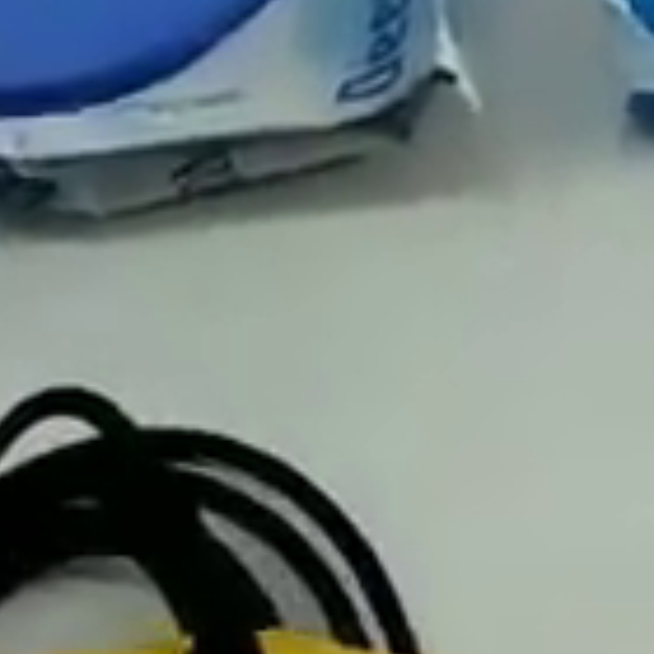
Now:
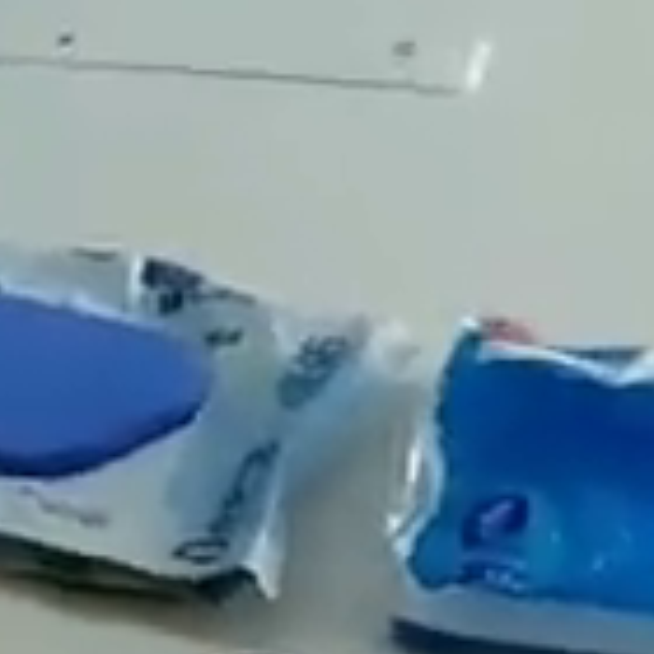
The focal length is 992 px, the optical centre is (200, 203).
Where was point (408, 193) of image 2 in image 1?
out of view
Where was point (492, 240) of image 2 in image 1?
out of view
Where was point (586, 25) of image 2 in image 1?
out of view
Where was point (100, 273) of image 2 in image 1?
out of view
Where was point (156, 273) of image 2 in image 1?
out of view
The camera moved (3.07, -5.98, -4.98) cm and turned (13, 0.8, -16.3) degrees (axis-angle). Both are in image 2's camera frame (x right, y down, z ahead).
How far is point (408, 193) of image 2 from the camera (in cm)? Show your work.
In image 1: out of view, so can't triangulate
Estimated depth ≈ 40.2 cm
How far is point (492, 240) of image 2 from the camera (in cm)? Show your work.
In image 1: out of view, so can't triangulate
Estimated depth ≈ 36.6 cm
